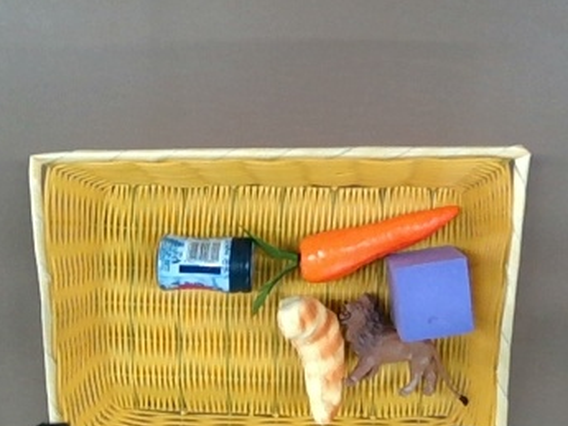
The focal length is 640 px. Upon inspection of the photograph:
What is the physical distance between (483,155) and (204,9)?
0.836ft

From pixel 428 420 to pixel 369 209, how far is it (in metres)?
0.20

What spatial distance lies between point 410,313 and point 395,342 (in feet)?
0.14

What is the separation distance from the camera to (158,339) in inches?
22.64

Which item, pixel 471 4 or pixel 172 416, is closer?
pixel 471 4

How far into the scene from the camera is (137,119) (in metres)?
0.55

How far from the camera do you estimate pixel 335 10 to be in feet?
1.70

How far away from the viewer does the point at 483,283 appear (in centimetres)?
51.0

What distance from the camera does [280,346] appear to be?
0.56 meters

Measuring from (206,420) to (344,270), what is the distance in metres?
0.19

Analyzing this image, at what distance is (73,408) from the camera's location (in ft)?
1.79

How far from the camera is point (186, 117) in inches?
21.45

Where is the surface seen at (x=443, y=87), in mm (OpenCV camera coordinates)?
(132, -104, 523)

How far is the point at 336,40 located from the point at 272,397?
316mm

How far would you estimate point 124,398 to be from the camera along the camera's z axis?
58.7 cm

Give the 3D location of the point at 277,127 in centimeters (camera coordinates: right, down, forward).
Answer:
(-0.5, -7.2, 53.9)

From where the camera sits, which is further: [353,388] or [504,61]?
[353,388]

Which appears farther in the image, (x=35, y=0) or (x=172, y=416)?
(x=172, y=416)

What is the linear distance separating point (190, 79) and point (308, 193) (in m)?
0.14

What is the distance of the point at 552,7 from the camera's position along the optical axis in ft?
1.66

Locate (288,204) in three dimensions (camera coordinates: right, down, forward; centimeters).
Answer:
(0.5, -0.7, 54.3)
